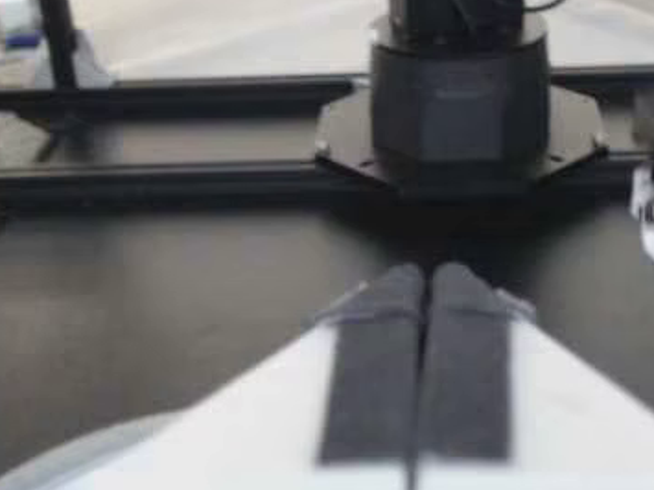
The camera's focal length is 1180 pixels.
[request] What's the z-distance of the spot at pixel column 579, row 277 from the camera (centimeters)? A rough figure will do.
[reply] 66 centimetres
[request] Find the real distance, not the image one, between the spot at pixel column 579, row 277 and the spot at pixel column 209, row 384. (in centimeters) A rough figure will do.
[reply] 22 centimetres
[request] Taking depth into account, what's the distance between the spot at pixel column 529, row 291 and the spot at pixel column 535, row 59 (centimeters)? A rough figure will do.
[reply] 18 centimetres
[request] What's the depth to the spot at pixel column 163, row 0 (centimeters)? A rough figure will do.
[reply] 104 centimetres
